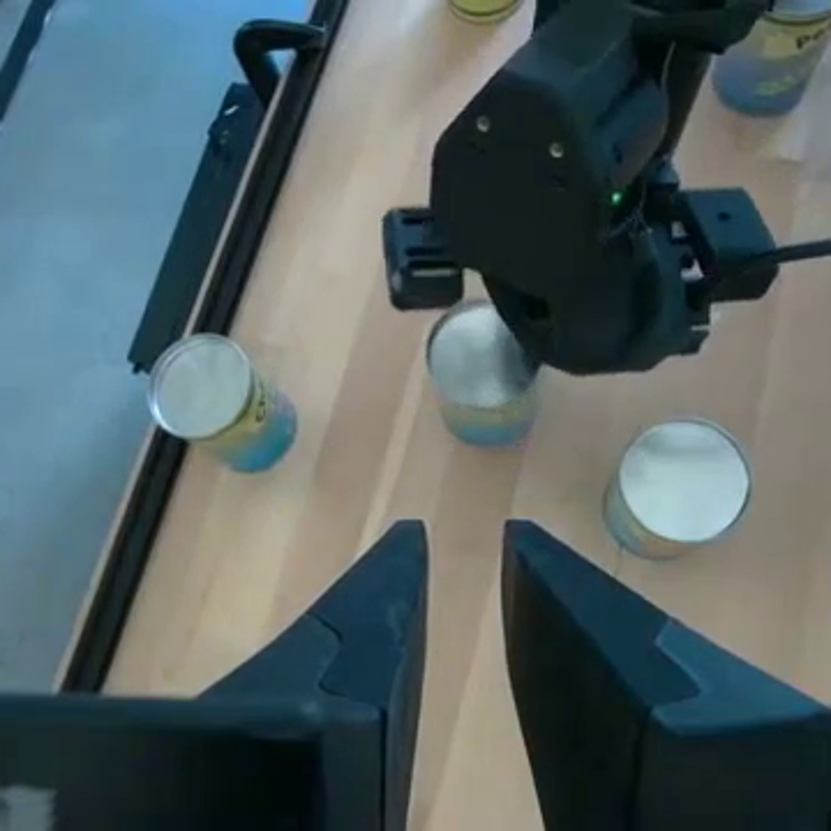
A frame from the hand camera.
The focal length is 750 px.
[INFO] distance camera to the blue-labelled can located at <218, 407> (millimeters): 455
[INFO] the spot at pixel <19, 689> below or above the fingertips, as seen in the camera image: below
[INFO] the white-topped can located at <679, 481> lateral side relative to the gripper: right
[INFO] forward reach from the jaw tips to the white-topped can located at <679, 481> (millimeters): 269
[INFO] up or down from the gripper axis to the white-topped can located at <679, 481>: down
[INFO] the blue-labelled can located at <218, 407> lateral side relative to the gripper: left
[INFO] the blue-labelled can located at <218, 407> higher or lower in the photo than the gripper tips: higher
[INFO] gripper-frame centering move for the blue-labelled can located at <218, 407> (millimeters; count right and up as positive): (-117, -90)
